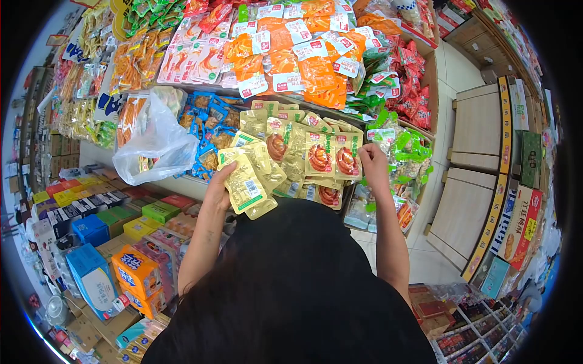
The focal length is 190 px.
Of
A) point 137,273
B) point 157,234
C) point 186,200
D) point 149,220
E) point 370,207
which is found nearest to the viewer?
point 370,207

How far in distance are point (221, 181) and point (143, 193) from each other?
5.387 feet

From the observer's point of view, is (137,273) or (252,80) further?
(137,273)

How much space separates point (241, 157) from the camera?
39.6 centimetres

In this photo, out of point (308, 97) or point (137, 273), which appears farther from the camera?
point (137, 273)

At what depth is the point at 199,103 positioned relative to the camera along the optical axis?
0.458 meters

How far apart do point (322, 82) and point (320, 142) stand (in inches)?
5.82

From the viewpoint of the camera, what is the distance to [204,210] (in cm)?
36.9

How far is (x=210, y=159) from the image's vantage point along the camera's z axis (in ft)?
1.615

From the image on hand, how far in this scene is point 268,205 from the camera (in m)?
0.405

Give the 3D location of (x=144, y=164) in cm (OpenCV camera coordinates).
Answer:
(-43.7, -6.9, 46.2)

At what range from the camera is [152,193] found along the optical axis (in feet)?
5.104

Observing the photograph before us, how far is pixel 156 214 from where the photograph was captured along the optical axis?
105.7 centimetres

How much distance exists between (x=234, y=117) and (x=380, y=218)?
44.7 cm

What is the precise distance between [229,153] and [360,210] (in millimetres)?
384

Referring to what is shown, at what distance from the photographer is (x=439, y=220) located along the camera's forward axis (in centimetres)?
115.9

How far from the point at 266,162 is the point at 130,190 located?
1.612 m

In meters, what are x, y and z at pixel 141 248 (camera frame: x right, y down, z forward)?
(-0.743, 0.322, 0.722)

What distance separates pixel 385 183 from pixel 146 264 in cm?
97.6

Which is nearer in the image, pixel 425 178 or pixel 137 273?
pixel 425 178

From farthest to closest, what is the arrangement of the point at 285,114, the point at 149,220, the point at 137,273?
the point at 149,220 > the point at 137,273 > the point at 285,114

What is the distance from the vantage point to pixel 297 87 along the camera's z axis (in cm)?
34.3

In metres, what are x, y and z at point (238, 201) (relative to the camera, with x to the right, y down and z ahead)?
(-0.093, 0.030, 0.373)
